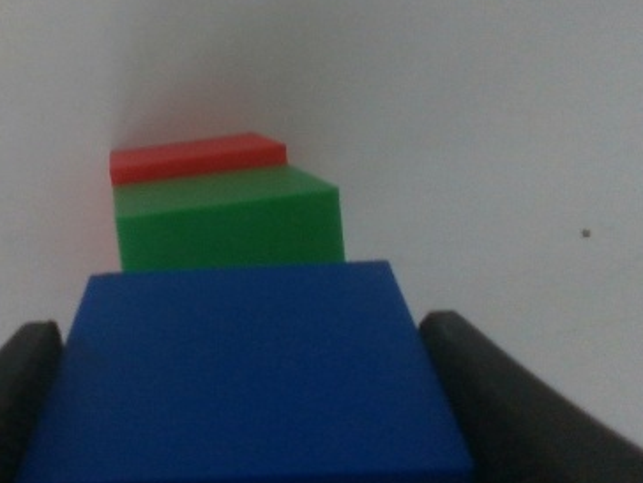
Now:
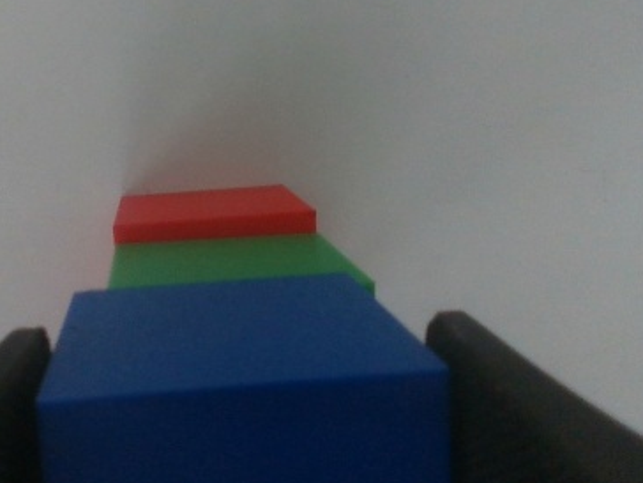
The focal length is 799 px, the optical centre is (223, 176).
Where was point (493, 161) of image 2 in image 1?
[434, 102]
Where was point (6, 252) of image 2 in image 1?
out of view
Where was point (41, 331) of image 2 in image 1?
on the gripper
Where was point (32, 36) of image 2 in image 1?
out of view
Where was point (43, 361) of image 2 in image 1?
on the gripper
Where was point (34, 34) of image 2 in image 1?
out of view
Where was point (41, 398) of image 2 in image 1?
on the gripper
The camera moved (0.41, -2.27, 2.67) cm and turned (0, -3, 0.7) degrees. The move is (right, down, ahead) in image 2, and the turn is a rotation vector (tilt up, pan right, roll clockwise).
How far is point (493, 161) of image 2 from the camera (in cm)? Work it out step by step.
In image 1: (434, 102)
Lens distortion: small
With the camera's turn undone = (434, 102) rotated by (0, 3, -0.7) degrees = (478, 98)
Disparity in y = 98 − 161 = -63 px
Pixels from centre = 98 − 176 = -78 px
Depth = (focal length × move down − pixels from centre × move ahead) ÷ disparity = (799 × (-2.27) − (-78) × 2.67) ÷ (-63) = (-1813.73 − (-208.26)) ÷ (-63) = -1605.47 ÷ (-63) = 25.5 cm
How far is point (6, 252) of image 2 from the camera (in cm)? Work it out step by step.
In image 1: out of view, so can't triangulate
Depth by eye ≈ 23.9 cm
